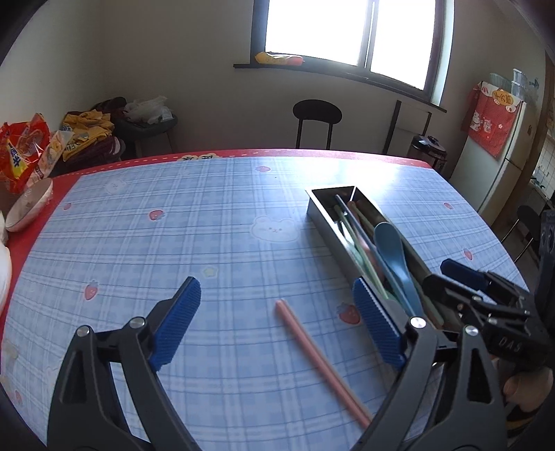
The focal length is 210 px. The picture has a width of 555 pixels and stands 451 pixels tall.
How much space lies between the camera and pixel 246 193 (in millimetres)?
360

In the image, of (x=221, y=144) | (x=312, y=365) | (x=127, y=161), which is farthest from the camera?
(x=221, y=144)

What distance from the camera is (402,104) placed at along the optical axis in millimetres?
1108

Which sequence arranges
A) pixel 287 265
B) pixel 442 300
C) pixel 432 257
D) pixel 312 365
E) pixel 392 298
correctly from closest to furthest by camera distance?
pixel 442 300 → pixel 312 365 → pixel 392 298 → pixel 287 265 → pixel 432 257

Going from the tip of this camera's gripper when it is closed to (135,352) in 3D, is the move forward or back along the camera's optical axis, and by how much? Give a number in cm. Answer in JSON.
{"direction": "back", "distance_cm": 8.1}

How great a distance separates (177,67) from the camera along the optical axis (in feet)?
2.61

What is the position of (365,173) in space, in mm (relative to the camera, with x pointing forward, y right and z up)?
(452, 200, 112)

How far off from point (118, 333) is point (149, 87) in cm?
125.1

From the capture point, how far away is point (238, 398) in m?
0.14

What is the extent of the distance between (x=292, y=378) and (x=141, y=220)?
0.30 metres

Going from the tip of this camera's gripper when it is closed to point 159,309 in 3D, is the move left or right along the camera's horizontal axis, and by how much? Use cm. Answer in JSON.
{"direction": "left", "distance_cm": 5.1}

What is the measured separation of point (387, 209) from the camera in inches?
14.08

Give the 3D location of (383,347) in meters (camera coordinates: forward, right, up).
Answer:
(0.069, 0.043, -0.051)

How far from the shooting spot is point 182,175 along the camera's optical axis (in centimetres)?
38.9

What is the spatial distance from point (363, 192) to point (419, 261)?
0.14 metres

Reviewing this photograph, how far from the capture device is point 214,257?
255 mm

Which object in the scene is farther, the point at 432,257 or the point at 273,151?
the point at 273,151

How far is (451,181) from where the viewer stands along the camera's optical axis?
1.41m

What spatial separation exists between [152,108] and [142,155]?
0.36 meters

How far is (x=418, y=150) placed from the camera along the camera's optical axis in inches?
41.57

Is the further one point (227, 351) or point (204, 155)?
point (204, 155)

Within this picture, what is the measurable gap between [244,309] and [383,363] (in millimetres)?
162

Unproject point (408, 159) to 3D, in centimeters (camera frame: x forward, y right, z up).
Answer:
(56.9, 42.0, 20.3)

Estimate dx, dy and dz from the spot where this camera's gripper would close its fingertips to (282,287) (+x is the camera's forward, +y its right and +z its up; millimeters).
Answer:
(104, 6, -38)

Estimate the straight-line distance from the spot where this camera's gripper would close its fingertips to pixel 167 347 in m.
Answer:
0.08

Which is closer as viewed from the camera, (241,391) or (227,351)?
(241,391)

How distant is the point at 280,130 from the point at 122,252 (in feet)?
3.59
